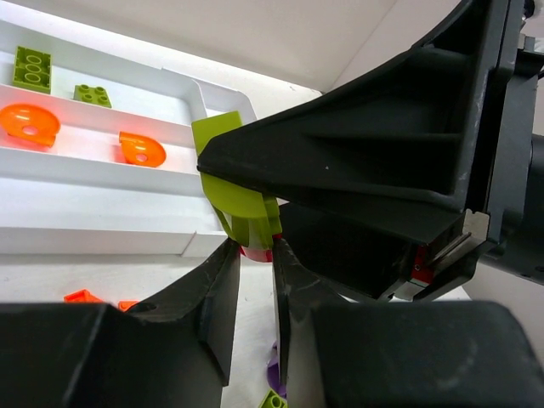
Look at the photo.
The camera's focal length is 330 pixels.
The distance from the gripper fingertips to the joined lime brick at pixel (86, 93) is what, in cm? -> About 32.1 cm straight-line.
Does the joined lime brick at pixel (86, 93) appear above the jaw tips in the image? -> Yes.
